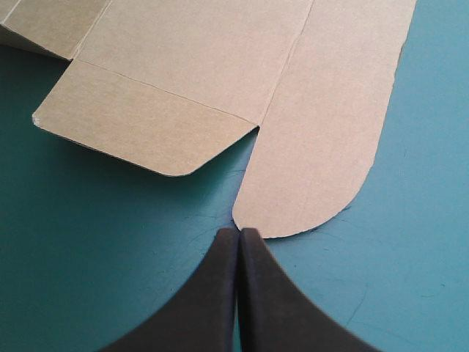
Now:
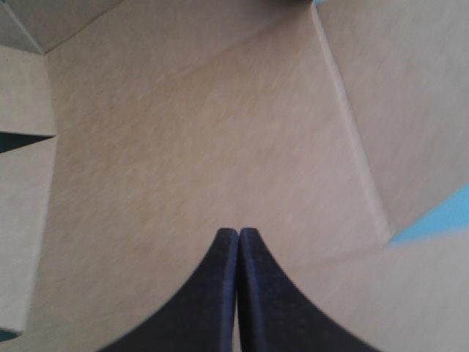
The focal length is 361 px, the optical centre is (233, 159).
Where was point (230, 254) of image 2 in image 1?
on the gripper
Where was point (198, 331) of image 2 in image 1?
on the gripper
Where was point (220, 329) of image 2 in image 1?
on the gripper
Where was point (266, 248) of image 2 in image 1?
on the gripper
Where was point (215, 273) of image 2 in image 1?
on the gripper
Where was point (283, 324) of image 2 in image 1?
on the gripper
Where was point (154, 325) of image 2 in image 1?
on the gripper
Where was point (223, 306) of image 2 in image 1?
on the gripper
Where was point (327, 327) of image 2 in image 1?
on the gripper
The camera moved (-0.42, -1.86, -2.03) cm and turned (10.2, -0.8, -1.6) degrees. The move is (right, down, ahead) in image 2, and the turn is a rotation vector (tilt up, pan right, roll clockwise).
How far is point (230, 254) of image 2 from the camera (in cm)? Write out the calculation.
Same point in image 1: it moves with the camera, so can't triangulate
Depth ≈ 9.8 cm
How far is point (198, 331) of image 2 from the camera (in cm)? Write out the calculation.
Same point in image 1: it moves with the camera, so can't triangulate
Depth ≈ 6.5 cm
